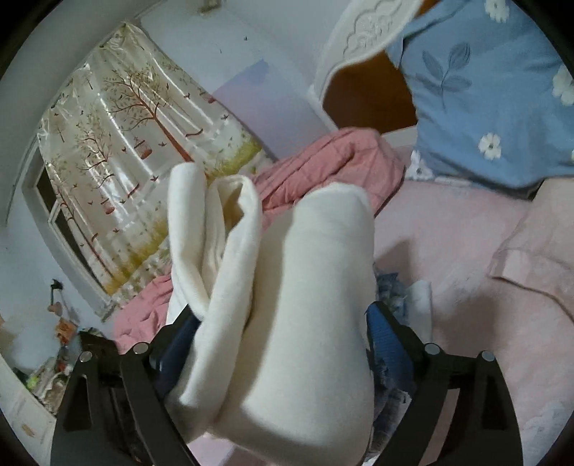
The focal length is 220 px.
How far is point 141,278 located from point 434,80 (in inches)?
62.85

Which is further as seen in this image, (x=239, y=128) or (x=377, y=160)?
(x=239, y=128)

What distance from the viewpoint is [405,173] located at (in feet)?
1.696

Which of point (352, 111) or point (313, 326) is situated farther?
point (352, 111)

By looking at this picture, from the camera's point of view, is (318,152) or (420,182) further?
(318,152)

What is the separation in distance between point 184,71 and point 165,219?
0.941 metres

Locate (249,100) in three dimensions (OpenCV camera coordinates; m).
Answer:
(-0.212, -0.816, 1.080)

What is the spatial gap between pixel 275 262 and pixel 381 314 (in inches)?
2.40

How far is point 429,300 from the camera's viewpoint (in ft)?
0.772

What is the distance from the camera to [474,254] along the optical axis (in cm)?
22.0

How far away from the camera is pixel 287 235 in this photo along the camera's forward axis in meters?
0.135

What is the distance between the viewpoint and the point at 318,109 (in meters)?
1.097

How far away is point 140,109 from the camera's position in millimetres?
914

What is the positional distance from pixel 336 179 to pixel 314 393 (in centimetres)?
54.8

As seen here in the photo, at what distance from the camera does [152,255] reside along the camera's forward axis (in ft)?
3.947

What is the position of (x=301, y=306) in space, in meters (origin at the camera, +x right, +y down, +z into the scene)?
(0.007, 0.030, 0.097)

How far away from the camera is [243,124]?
1.104m
